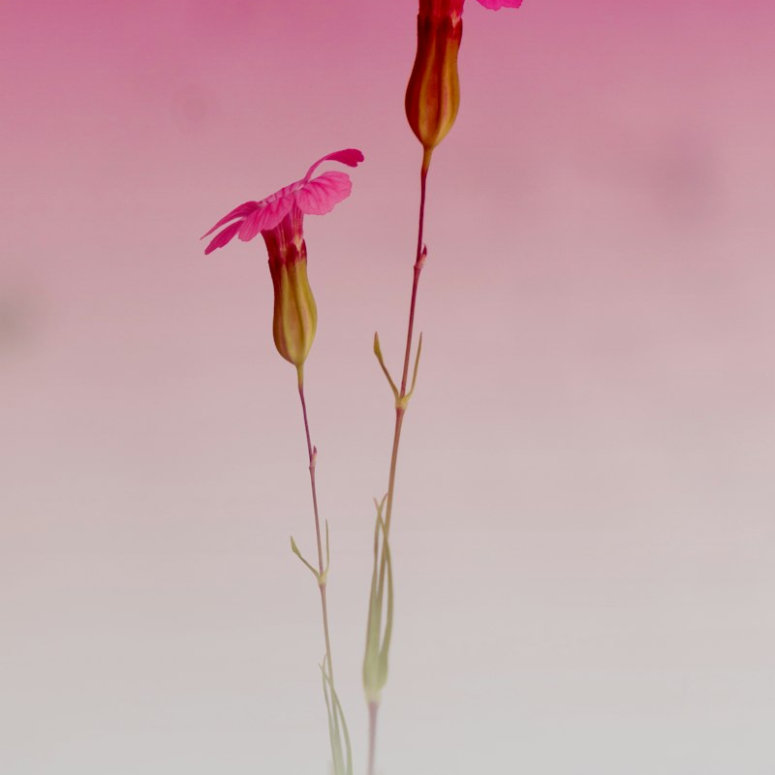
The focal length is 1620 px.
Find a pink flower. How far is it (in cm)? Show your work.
Position in the image: (290, 248)
Edges: (301, 387), (307, 170)
Size in pixels = √((307 − 301)² + (387 − 170)²) = 217 px
Real size ≈ 2.0 cm
Depth = focal length × real size ÷ size in pixels = 1620 × 2.0 ÷ 217 = 14.9 cm
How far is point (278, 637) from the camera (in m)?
0.19
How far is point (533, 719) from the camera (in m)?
0.19
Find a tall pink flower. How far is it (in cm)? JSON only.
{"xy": [441, 18], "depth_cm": 14.9}
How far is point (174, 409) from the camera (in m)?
0.19
